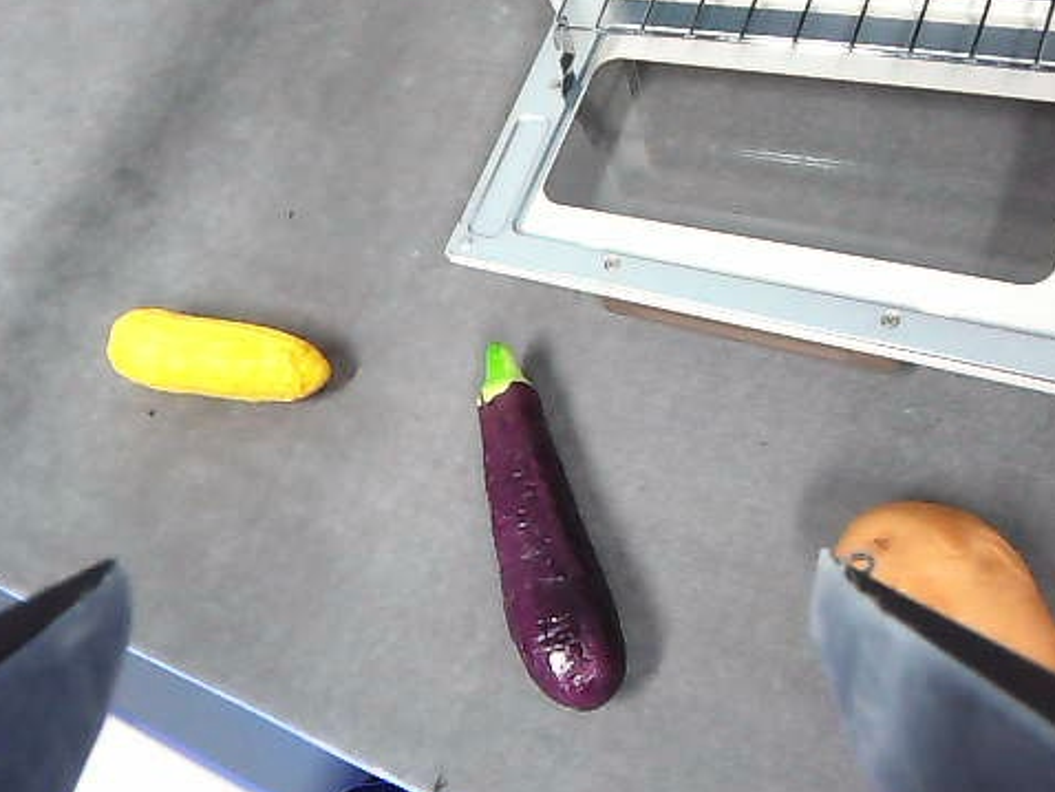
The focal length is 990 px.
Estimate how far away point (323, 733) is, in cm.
46.0
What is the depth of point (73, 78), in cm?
69.2
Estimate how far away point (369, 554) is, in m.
0.486
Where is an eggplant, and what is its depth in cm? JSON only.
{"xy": [559, 605], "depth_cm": 40.4}
